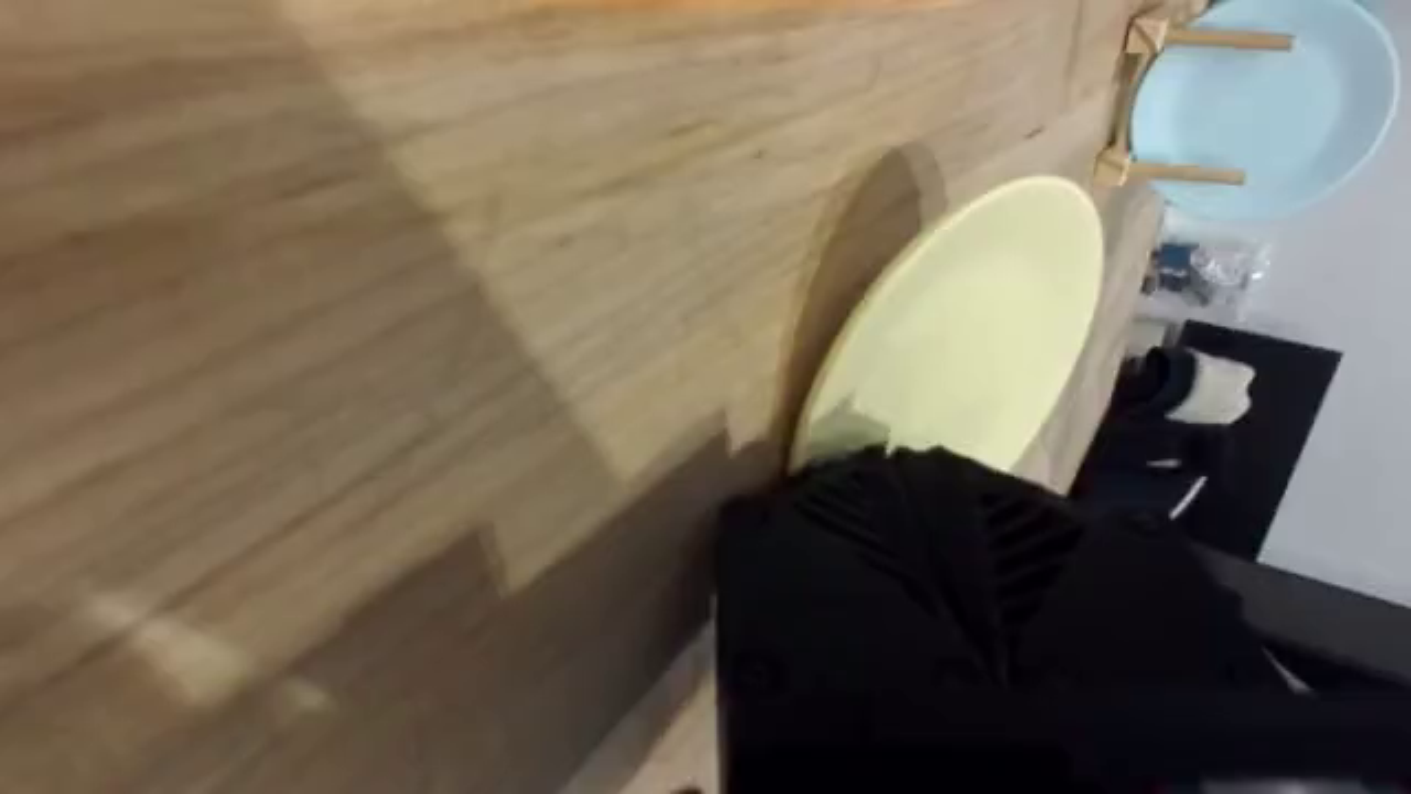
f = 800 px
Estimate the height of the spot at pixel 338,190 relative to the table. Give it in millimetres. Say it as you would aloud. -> Zero millimetres
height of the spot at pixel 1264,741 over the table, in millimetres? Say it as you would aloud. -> Eighty-eight millimetres
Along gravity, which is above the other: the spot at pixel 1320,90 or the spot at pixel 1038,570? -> The spot at pixel 1320,90
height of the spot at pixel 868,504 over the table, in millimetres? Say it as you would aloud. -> Thirty-two millimetres
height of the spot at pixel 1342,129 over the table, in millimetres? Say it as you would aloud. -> One hundred five millimetres
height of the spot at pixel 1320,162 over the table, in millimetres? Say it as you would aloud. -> One hundred one millimetres
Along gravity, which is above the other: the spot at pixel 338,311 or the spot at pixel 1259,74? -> The spot at pixel 1259,74
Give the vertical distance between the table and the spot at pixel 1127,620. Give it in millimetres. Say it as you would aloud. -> Seventy-four millimetres
